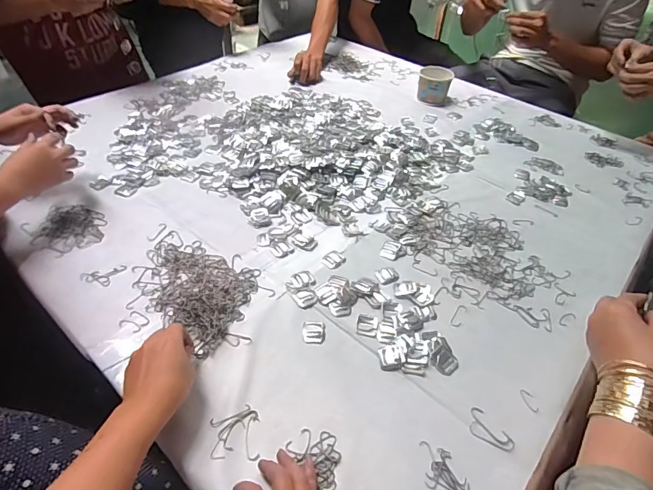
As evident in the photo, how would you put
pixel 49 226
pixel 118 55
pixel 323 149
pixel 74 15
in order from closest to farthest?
1. pixel 49 226
2. pixel 323 149
3. pixel 74 15
4. pixel 118 55

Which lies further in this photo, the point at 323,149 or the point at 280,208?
the point at 323,149

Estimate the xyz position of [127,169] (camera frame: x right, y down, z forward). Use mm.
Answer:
(-408, -154, 874)

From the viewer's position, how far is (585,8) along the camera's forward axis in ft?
4.05

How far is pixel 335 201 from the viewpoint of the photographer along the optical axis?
2.640 ft

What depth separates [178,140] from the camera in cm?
97.0

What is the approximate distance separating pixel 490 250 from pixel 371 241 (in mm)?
210

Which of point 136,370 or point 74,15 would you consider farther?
point 74,15

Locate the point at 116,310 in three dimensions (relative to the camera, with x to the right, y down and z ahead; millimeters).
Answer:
(-300, 93, 604)

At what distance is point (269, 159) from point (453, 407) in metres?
0.59

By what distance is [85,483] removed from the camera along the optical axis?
342mm

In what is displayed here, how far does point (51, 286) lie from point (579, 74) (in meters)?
1.54

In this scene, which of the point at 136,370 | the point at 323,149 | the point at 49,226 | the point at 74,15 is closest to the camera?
the point at 136,370

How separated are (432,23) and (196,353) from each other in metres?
2.23

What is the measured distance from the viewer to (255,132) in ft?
3.20

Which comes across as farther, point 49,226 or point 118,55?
point 118,55

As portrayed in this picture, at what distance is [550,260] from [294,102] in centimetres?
73.6

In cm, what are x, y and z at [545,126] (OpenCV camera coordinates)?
(57.9, -31.3, 110.1)

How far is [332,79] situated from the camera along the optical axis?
1.28m

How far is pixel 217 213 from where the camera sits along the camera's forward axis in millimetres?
772

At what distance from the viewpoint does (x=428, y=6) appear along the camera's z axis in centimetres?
203.4

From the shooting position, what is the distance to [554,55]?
53.74 inches

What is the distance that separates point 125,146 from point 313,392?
0.72 metres
